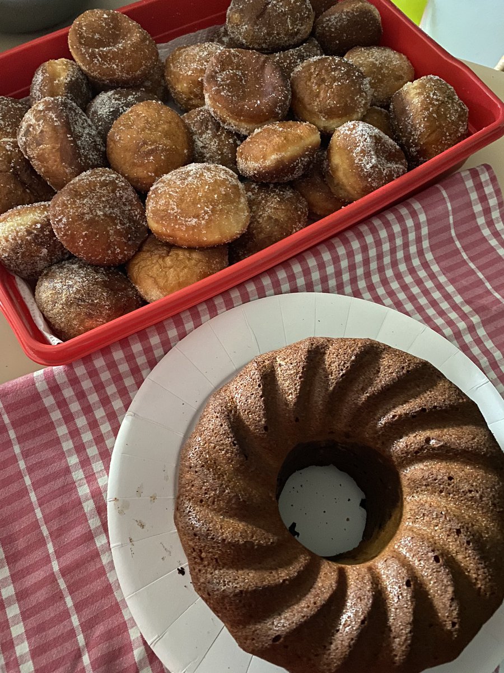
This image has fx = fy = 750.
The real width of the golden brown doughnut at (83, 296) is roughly 8 cm.
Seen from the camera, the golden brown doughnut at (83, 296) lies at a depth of 55 cm.
